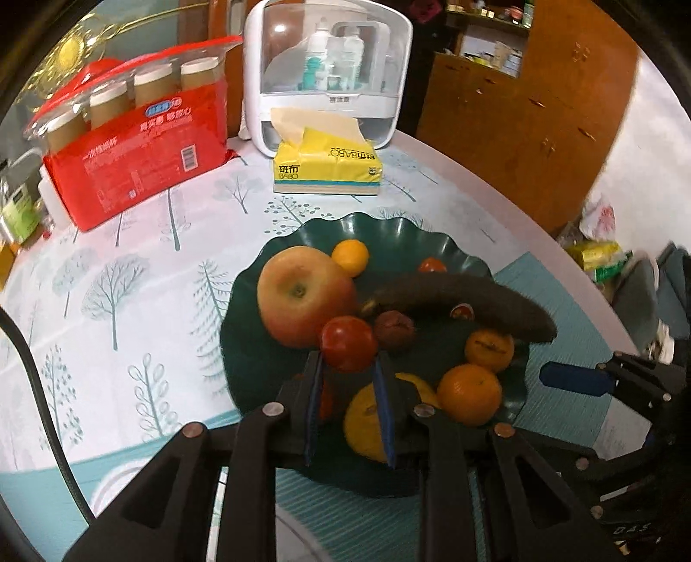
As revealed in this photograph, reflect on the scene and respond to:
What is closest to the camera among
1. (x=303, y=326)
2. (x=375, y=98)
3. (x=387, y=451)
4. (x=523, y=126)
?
(x=387, y=451)

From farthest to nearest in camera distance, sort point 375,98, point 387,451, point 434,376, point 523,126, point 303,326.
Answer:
1. point 523,126
2. point 375,98
3. point 434,376
4. point 303,326
5. point 387,451

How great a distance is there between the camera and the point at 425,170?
409 mm

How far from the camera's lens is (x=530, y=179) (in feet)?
4.007

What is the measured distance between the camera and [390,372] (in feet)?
0.329

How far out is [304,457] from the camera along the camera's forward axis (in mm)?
65

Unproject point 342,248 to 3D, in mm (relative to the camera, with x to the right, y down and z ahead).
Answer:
(-1, -37, 217)

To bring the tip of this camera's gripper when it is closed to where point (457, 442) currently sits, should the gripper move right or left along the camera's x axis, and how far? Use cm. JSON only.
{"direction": "right", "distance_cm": 3.2}

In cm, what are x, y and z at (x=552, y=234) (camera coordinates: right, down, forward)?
(128.6, -36.4, 124.0)

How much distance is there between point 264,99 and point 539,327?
0.399 m

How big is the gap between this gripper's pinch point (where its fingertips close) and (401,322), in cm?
6.0

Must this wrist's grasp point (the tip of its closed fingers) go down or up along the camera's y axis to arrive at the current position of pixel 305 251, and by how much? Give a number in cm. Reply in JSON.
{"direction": "up", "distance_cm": 6.0}

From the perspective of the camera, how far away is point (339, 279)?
0.531ft

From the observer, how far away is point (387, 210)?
0.315 m

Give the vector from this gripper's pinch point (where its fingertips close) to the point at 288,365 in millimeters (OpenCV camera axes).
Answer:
(-38, 15, 46)

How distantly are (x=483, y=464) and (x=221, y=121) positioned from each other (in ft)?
1.483

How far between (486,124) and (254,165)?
5.506ft

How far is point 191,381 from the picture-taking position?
0.165 metres

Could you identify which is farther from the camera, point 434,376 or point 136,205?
point 136,205

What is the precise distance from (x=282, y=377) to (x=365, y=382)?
0.057 m

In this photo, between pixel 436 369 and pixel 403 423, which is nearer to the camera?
pixel 403 423

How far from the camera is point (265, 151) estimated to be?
0.361 meters

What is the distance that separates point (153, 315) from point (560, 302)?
450 millimetres

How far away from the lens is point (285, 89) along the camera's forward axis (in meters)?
0.318

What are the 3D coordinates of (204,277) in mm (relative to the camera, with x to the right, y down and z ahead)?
(-130, -15, 224)

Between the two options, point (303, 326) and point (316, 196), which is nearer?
point (303, 326)

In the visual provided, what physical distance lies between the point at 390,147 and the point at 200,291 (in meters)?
0.432
